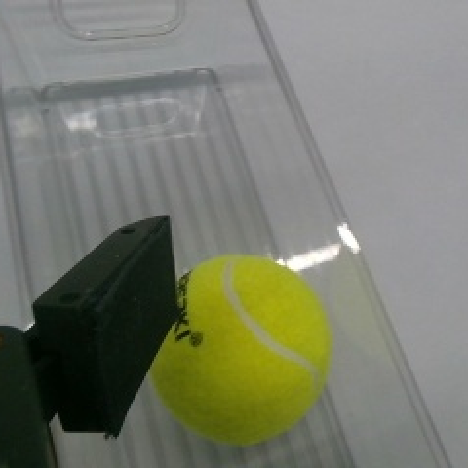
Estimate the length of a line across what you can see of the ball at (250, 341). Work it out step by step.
Actual size ≈ 6.6 cm
Endpoints: (215, 438), (280, 263)
Size in pixels = √((280 - 215)² + (438 - 263)²) = 187 px
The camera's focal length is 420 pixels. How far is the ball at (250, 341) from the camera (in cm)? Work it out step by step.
Depth = focal length · actual size / size in pixels = 420 · 6.6 / 187 = 14.8 cm
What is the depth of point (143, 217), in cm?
21.0
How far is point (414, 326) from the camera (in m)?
0.221
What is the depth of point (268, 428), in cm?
14.6
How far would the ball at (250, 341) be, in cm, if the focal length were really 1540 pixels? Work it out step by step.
Depth = focal length · actual size / size in pixels = 1540 · 6.6 / 187 = 54.4 cm
